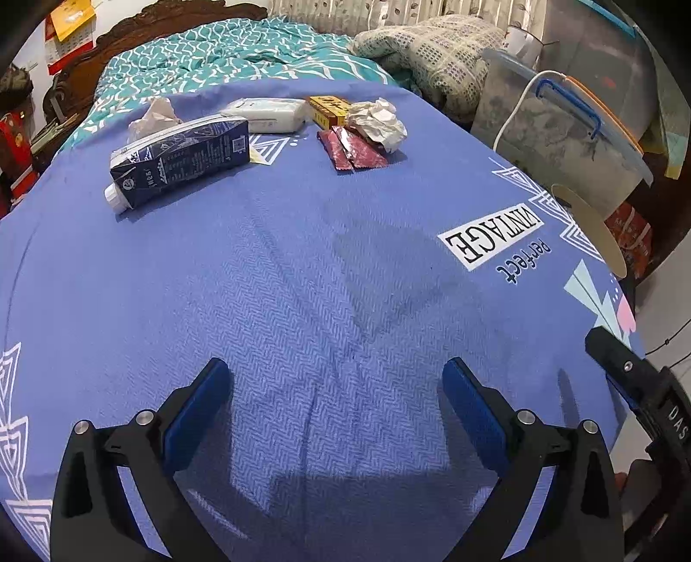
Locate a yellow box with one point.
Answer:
[331, 110]

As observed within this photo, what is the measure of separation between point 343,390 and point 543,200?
346 millimetres

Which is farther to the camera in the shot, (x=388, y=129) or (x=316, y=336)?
(x=388, y=129)

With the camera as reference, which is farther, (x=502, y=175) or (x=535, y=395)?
(x=502, y=175)

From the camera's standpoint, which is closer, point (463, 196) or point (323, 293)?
point (323, 293)

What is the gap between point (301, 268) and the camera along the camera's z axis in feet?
0.493

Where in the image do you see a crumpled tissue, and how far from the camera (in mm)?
[153,117], 194 mm

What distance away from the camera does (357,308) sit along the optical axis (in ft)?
0.459

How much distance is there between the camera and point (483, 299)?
6.11 inches

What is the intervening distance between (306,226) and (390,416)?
0.125 meters

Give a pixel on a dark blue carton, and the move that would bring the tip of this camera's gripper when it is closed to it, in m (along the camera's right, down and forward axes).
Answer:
[182,162], offset (-0.123, -0.135, 0.032)

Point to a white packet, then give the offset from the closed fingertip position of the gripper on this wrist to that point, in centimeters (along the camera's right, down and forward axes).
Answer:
[268,115], offset (-7.8, -22.8, 10.7)

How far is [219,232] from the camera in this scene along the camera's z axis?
0.160 metres

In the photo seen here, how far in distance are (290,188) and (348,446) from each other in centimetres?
18.0

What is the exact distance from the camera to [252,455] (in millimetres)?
94

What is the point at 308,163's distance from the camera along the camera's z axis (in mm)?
221

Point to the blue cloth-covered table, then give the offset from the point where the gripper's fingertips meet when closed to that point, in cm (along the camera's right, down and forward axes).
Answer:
(302, 281), offset (-2.0, -4.0, 1.5)

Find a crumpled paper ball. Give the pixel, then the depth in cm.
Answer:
[377,123], 21.9 cm

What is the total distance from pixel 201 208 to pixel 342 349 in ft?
0.475

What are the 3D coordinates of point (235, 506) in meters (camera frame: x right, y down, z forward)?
(-0.045, 0.092, 0.079)

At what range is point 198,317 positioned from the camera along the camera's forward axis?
0.410 ft

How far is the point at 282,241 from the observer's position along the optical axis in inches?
6.33

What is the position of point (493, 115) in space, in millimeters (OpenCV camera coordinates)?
(350, -398, 426)
